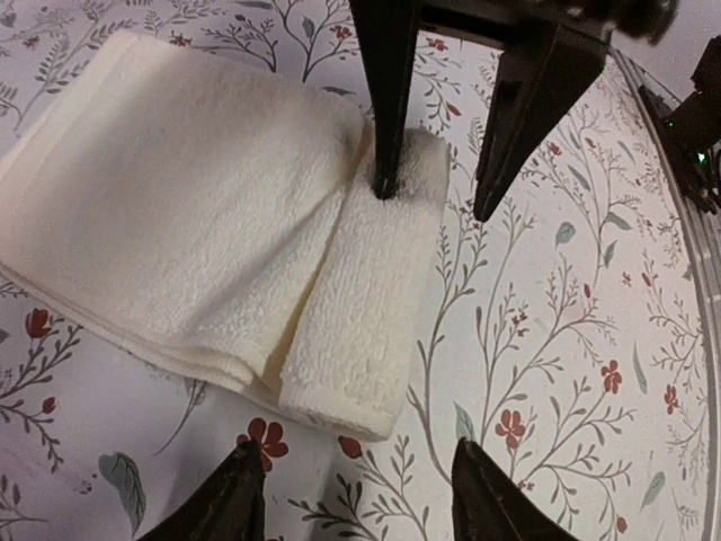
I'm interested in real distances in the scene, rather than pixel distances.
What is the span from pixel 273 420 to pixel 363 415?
0.038 m

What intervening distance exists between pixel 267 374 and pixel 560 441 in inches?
5.05

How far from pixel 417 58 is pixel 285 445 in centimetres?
24.1

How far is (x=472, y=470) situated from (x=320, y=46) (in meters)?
0.232

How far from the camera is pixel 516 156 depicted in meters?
0.121

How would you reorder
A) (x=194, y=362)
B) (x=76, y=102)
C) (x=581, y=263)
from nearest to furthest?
(x=194, y=362)
(x=76, y=102)
(x=581, y=263)

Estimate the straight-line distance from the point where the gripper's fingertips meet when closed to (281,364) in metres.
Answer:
0.034

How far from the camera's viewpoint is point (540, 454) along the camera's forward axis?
0.135m

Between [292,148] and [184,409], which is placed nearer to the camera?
[184,409]

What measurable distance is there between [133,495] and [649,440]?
0.239m

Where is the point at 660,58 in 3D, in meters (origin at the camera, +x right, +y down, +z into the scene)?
(0.502, -0.343, 0.434)

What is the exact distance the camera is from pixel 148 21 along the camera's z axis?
188mm

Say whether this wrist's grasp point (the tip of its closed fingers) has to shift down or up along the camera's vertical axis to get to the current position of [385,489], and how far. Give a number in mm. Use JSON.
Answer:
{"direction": "down", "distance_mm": 25}

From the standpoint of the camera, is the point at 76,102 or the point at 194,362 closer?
the point at 194,362

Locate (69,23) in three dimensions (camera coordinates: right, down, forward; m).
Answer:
(-0.196, -0.165, 0.173)

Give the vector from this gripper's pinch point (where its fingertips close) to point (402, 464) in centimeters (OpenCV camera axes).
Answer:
(1.5, 1.8, 2.8)

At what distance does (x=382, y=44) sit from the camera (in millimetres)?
103

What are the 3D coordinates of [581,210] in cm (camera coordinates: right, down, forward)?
(14.1, -3.5, 21.1)

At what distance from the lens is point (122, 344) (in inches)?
4.42

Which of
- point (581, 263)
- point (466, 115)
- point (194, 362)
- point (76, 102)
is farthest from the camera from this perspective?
point (466, 115)

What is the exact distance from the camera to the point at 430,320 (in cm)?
14.9

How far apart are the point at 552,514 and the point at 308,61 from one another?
26.2cm

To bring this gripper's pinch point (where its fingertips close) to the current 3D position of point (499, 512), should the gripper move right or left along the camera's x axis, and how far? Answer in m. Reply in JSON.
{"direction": "right", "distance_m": 0.027}

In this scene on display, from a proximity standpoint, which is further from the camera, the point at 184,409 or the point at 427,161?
the point at 427,161

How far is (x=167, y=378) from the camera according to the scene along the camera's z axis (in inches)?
4.46

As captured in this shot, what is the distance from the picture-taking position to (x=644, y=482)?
0.461ft

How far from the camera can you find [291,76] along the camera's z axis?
0.192 metres
